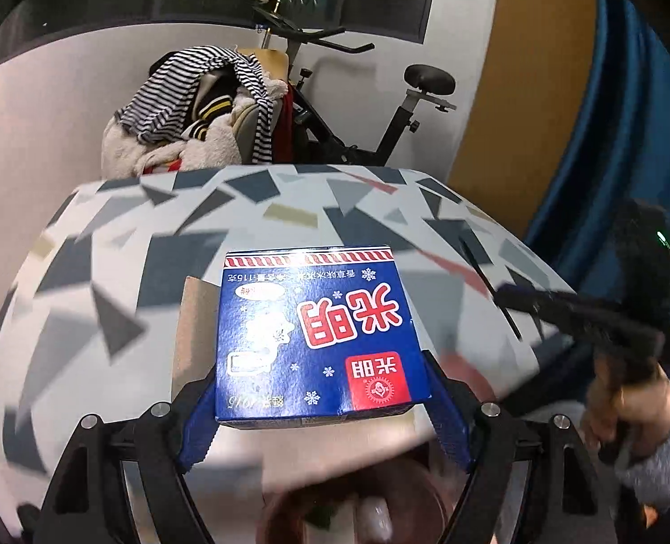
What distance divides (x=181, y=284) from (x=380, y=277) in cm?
24.9

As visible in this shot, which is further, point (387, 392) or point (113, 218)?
point (113, 218)

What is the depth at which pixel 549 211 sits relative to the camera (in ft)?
1.94

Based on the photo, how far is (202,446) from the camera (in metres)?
0.07

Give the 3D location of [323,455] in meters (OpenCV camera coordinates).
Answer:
(-0.007, 0.141, 0.178)

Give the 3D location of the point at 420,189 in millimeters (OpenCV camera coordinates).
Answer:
(204, -197, 615)

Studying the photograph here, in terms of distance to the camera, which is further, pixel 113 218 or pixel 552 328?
pixel 113 218

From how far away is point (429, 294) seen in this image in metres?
0.33

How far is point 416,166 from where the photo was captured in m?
1.27

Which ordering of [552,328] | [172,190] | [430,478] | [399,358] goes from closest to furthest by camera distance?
1. [399,358]
2. [430,478]
3. [552,328]
4. [172,190]

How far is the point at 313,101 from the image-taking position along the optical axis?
1284mm

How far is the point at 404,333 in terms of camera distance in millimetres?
105

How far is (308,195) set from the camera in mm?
489

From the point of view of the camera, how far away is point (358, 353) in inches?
3.81

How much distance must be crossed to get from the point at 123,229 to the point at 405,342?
0.44 metres

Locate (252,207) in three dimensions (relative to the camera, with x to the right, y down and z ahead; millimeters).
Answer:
(-134, -105, 427)

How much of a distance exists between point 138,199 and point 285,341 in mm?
492

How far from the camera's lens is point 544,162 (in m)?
0.56

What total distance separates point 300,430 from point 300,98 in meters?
1.24

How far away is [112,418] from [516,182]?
936 mm

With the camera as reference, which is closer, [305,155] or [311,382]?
[311,382]

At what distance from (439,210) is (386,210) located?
0.434ft

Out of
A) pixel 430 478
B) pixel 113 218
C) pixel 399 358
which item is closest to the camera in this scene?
pixel 399 358
